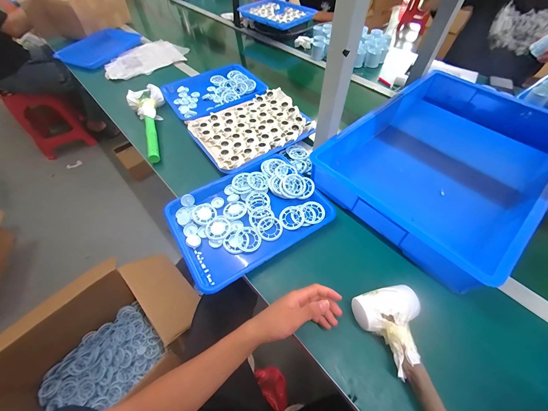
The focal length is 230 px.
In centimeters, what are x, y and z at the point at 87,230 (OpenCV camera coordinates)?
(-114.4, 15.6, 143.9)

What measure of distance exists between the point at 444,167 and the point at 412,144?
0.381 feet

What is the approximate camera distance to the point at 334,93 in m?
0.49

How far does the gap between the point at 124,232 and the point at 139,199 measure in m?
0.23

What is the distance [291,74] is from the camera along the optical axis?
153.1 cm

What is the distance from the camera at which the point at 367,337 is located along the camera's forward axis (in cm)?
40.6

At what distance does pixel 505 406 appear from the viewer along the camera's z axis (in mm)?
399

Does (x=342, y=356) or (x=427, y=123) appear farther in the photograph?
(x=427, y=123)

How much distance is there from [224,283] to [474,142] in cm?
85.8

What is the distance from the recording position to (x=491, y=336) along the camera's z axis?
1.548ft

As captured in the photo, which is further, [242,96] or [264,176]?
[242,96]

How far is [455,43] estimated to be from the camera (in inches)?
41.17

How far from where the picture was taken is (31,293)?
1.27 meters

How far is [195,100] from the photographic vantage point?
850mm

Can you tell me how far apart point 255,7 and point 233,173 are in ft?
3.71

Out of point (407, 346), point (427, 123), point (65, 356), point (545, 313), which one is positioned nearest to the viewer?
point (407, 346)

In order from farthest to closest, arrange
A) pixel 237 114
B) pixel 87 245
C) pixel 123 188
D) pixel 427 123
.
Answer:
pixel 123 188, pixel 87 245, pixel 427 123, pixel 237 114

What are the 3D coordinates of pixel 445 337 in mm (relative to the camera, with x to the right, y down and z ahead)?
(379, 291, 517)

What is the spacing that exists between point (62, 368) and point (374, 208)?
1.27m

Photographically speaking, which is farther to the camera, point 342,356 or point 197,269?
point 197,269

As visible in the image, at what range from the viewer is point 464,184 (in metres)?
0.64

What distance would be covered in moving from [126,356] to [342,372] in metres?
0.94

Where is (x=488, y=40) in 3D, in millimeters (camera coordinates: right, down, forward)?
(899, -694, 983)
